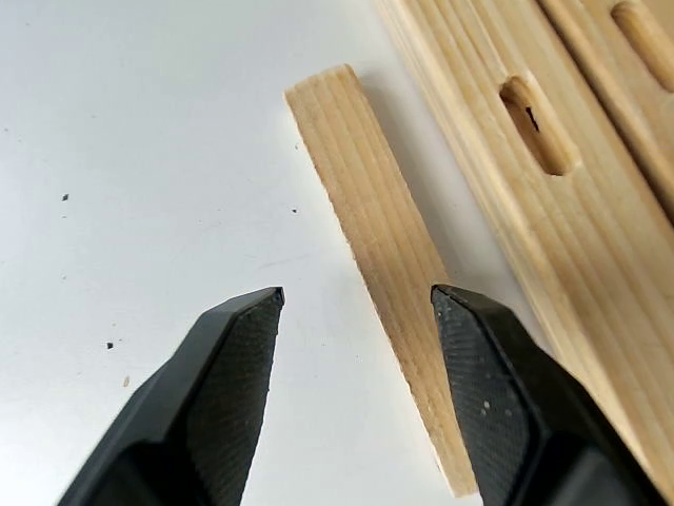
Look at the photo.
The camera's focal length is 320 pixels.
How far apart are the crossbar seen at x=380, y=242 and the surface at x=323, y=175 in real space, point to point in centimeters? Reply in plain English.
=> Between the crossbar seen at x=380, y=242 and the surface at x=323, y=175, the distance is 3.2 cm.
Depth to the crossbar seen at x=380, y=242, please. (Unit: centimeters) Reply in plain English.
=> Measured from the camera, the crossbar seen at x=380, y=242 is 11.1 cm away.
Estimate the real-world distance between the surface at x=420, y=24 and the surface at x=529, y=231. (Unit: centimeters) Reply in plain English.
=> Measured point to point, the surface at x=420, y=24 and the surface at x=529, y=231 are 7.8 cm apart.
